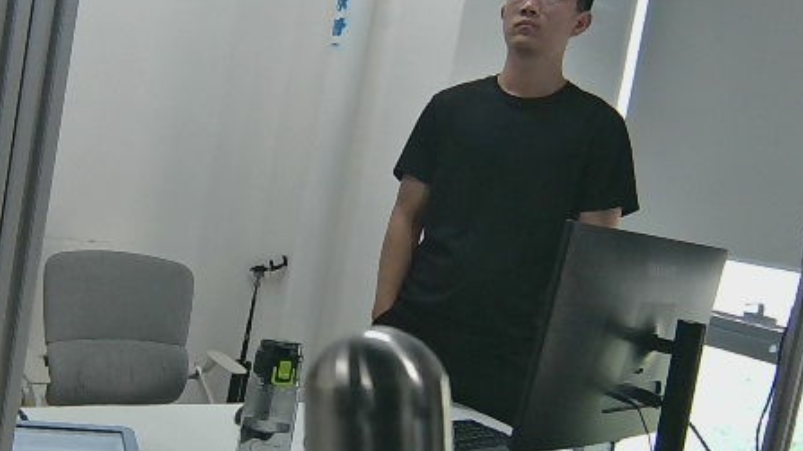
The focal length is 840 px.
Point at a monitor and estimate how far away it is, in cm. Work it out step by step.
Pixel: (631, 295)
Edge pixels: (596, 443), (644, 235)
Apparent size = √((644 - 596)² + (443 - 235)²) = 213 px
True size ≈ 31.5 cm
Distance = focal length × true size / apparent size = 840 × 31.5 / 213 = 124.2 cm
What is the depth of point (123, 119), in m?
2.60
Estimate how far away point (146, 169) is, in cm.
266.6
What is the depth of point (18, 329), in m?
0.61
